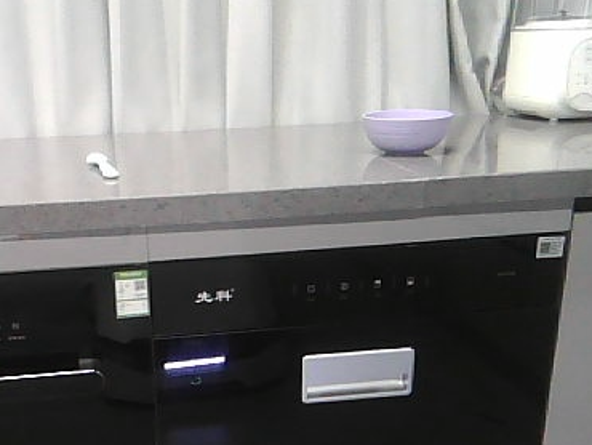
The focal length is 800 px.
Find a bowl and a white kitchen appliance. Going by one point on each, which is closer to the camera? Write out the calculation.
Bowl: pixel (400, 132), depth ≈ 117.7 cm
White kitchen appliance: pixel (575, 52), depth ≈ 143.8 cm
Compare the depths: 117.7 < 143.8
Closer to the camera: bowl
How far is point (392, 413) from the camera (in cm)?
117.9
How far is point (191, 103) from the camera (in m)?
1.599
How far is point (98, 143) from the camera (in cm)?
147.6
